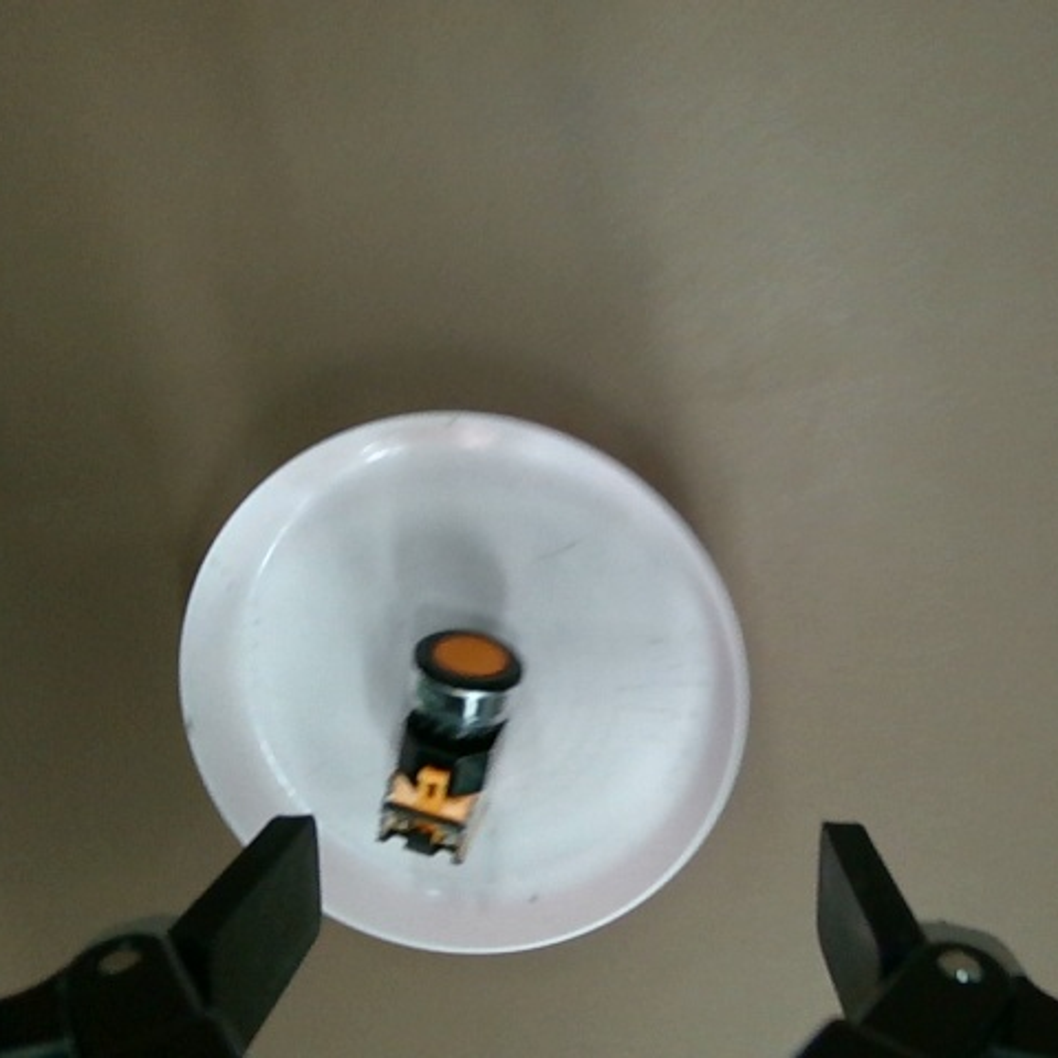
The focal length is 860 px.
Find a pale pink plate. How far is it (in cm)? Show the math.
Position in the image: (609, 640)
Endpoints: (251, 496), (680, 868)
Apparent span = sqrt((680 - 251)**2 + (868 - 496)**2) = 568 px
Actual span ~ 18.7 cm
Distance = focal length * actual span / apparent span = 860 * 18.7 / 568 = 28.3 cm
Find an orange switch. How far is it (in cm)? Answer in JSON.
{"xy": [452, 741], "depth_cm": 26.4}
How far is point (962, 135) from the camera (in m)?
0.259
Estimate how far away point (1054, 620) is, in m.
0.286
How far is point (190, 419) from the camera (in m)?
0.281
